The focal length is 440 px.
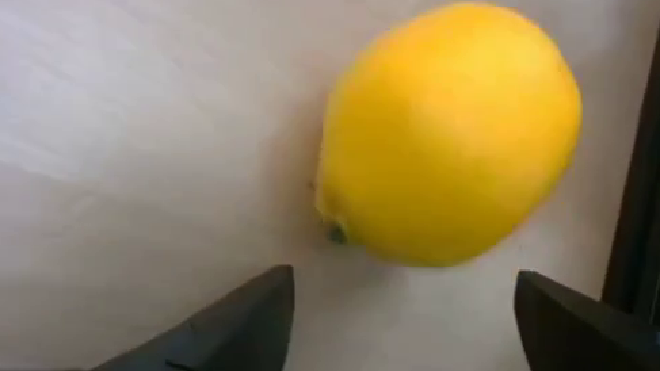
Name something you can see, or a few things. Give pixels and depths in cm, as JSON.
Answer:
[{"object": "yellow lemon", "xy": [447, 132], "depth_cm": 8.5}]

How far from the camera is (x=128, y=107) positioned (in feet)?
0.365

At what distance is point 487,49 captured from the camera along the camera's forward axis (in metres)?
0.087

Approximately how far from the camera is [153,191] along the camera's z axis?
112 millimetres

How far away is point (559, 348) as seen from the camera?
0.080 meters

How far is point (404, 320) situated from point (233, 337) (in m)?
0.082

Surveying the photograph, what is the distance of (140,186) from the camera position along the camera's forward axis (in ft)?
0.365

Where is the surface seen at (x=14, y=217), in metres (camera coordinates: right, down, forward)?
(-0.069, 0.007, 0.102)

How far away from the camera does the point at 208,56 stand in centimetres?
11.9

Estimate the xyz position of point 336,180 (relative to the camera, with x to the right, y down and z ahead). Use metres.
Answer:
(0.002, -0.001, 0.096)

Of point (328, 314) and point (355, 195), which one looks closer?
point (355, 195)

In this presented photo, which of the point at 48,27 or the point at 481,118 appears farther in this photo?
the point at 48,27

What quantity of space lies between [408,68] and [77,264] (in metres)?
0.087

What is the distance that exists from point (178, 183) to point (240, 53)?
0.126ft

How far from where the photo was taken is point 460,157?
0.085 m

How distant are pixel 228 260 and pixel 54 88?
0.184 feet

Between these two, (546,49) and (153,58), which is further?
(153,58)

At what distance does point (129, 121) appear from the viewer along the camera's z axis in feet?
0.365
